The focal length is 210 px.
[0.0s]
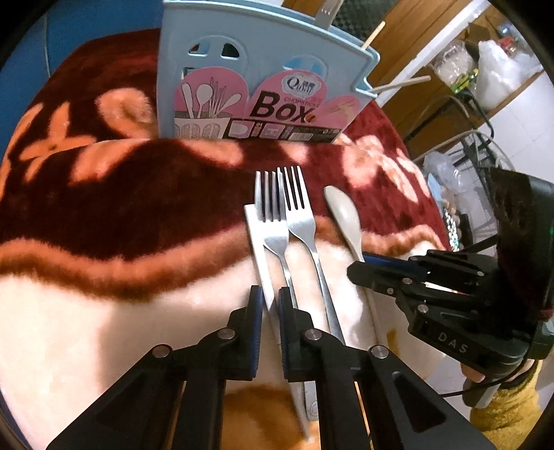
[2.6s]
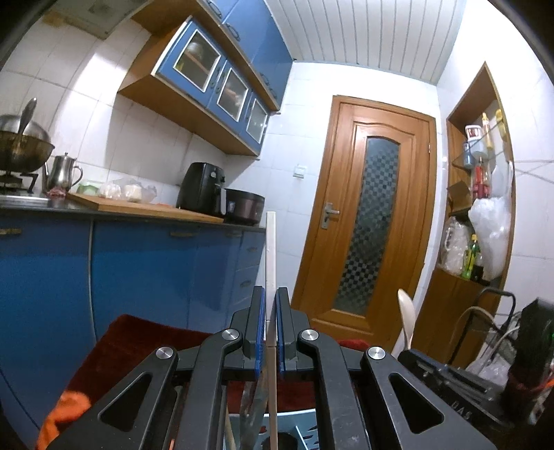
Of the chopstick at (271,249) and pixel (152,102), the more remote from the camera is pixel (152,102).
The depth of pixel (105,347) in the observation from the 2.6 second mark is 23.0 cm.
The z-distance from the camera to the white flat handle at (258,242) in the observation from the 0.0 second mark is 13.7 cm.
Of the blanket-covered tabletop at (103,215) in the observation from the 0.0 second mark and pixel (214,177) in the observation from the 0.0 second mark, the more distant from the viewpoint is pixel (214,177) in the observation from the 0.0 second mark.
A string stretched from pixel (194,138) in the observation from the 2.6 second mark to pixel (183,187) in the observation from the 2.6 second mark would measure 42.8 cm.
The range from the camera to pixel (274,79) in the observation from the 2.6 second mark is 127.4 cm.
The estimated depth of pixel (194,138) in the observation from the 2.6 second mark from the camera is 127.9 cm.
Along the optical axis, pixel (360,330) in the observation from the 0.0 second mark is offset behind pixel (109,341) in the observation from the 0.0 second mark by 6.0 cm.
